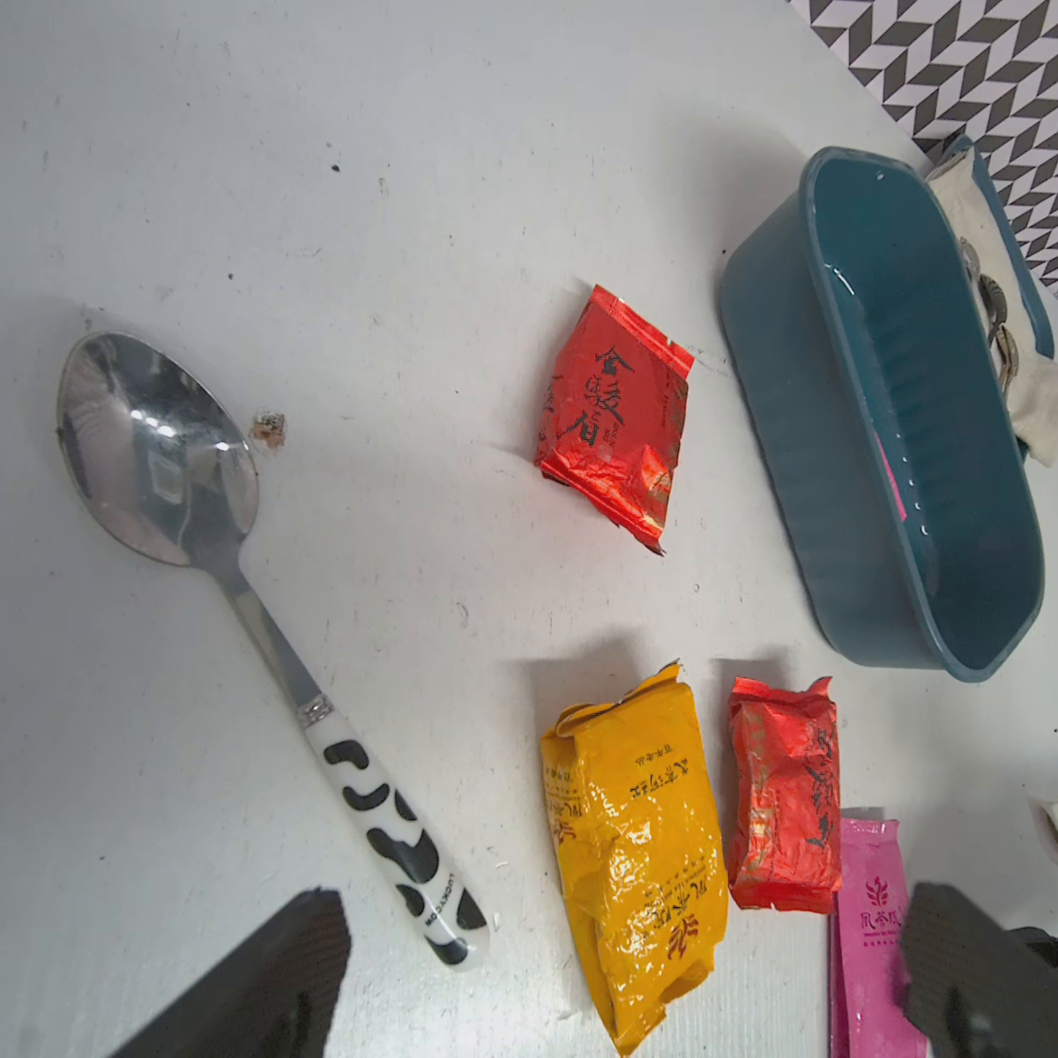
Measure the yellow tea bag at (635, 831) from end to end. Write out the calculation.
Actual span ~ 9.9 cm
Endpoints: (610, 704), (669, 999)
Span in pixels = sqrt((669 - 610)**2 + (999 - 704)**2) = 301 px
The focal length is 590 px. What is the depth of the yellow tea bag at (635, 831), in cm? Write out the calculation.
Depth = focal length * actual span / span in pixels = 590 * 9.9 / 301 = 19.4 cm
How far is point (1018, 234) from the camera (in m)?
0.663
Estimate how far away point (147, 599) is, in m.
0.148
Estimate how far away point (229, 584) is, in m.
0.156
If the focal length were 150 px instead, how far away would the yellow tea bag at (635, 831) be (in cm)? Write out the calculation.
Depth = focal length * actual span / span in pixels = 150 * 9.9 / 301 = 4.9 cm
